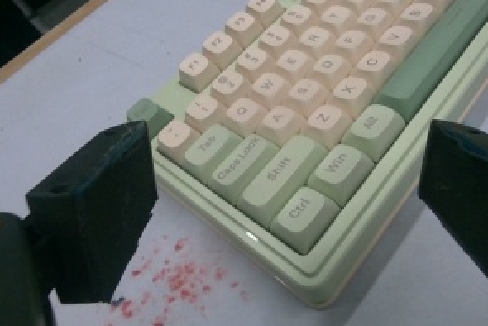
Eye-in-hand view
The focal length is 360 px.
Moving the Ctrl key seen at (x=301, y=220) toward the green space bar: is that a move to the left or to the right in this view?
right

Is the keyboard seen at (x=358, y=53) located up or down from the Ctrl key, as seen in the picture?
up

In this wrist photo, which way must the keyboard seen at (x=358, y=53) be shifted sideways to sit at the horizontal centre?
left

